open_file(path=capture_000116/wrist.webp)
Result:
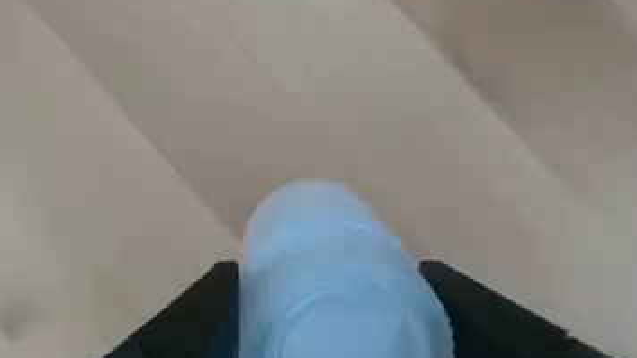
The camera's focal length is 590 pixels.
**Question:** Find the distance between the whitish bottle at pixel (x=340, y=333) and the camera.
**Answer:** 85 millimeters

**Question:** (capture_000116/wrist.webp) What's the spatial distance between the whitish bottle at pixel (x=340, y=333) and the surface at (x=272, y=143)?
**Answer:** 124 millimeters

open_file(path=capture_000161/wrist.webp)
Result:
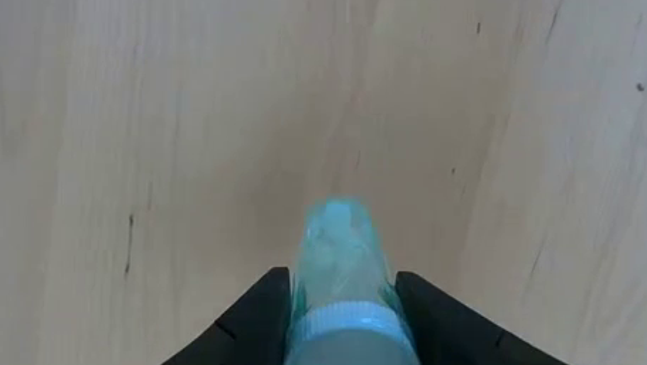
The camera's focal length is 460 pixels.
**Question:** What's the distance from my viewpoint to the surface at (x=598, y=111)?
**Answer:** 158 millimeters

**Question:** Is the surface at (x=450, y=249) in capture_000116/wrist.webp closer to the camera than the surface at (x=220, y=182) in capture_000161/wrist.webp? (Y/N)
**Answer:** N

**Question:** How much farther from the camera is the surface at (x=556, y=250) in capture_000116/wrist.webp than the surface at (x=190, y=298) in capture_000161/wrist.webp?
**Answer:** 37 millimeters

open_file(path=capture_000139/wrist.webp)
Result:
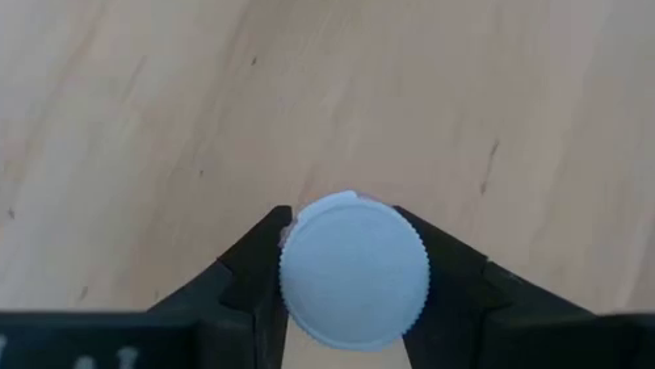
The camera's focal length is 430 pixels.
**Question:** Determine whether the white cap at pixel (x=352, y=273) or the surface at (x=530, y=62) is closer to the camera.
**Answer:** The white cap at pixel (x=352, y=273)

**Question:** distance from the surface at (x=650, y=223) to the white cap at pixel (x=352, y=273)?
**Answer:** 169 millimeters

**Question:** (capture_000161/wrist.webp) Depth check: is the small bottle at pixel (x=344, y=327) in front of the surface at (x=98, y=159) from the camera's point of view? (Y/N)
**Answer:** Y

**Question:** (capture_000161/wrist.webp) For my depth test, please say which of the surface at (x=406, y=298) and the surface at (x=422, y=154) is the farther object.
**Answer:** The surface at (x=422, y=154)

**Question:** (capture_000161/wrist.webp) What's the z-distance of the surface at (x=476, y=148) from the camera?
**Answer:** 156 millimeters

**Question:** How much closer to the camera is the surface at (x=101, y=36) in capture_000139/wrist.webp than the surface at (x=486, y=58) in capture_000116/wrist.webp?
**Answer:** 42 millimeters

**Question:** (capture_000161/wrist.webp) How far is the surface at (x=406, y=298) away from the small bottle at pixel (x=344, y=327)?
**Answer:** 23 millimeters

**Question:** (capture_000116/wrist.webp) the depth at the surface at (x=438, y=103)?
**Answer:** 195 millimeters

